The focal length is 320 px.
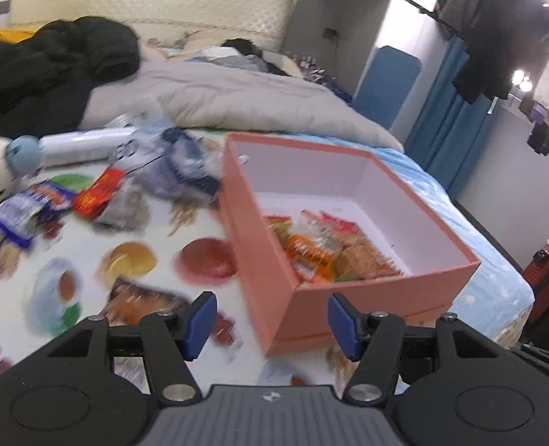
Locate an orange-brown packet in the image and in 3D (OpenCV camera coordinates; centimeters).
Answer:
(138, 302), at (-13.9, 8.1, 29.7)

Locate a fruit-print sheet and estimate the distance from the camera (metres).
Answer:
(21, 289), 0.291 metres

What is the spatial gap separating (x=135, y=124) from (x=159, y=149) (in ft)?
0.65

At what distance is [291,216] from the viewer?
56.3cm

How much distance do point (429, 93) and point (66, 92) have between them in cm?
242.0

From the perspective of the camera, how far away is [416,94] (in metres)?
2.11

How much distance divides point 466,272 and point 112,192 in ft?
1.72

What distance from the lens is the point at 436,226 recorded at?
458 mm

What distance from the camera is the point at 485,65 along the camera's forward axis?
1.06 metres

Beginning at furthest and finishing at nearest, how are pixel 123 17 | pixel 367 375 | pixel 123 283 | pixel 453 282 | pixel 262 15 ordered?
pixel 262 15 → pixel 123 17 → pixel 453 282 → pixel 123 283 → pixel 367 375

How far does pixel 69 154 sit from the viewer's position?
0.49 metres

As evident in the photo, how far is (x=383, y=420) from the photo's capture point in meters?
0.05

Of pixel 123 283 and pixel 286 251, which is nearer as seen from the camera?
pixel 123 283

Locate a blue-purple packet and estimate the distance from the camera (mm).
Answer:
(30, 209), 348 mm

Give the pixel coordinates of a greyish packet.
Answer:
(126, 209)

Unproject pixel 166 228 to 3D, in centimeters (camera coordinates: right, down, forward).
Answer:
(-16.3, 0.8, 46.0)

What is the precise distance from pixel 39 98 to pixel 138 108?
9.51 inches

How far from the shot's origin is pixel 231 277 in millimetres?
420

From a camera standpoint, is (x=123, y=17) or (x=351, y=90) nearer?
(x=123, y=17)

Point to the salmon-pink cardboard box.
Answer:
(273, 230)

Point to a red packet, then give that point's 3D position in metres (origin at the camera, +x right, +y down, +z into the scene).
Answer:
(98,190), at (-0.279, -0.052, 0.446)

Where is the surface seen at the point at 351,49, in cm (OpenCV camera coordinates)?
(52.4, -117.7, 186.7)

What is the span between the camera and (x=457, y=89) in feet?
4.10
